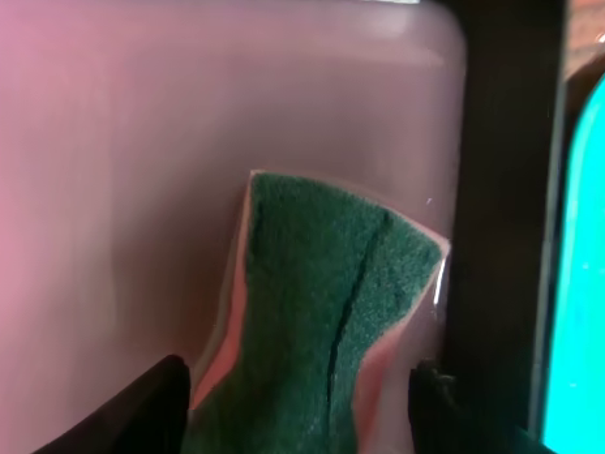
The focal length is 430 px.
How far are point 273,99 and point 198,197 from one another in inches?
1.45

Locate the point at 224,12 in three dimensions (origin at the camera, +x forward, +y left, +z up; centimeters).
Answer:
(12.7, 2.3, 6.5)

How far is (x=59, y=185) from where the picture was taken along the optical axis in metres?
0.13

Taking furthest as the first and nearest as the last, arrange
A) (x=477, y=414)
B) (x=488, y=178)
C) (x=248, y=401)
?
(x=488, y=178)
(x=248, y=401)
(x=477, y=414)

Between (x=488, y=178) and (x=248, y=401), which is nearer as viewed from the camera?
(x=248, y=401)

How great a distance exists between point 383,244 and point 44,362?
111mm

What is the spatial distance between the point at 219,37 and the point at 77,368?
0.361 feet

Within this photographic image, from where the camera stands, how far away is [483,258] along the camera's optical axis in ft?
0.39

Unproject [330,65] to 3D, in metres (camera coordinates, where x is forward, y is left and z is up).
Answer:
(0.125, -0.008, 0.048)

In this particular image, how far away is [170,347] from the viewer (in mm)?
127

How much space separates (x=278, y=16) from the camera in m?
0.12

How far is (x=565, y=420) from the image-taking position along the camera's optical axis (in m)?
0.12

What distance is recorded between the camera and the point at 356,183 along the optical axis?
0.12 m

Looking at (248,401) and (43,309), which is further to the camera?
(43,309)

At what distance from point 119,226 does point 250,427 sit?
0.07m

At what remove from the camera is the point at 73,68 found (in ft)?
0.43

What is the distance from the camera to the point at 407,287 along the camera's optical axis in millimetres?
92

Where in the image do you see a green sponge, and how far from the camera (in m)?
[325,305], 0.091 m
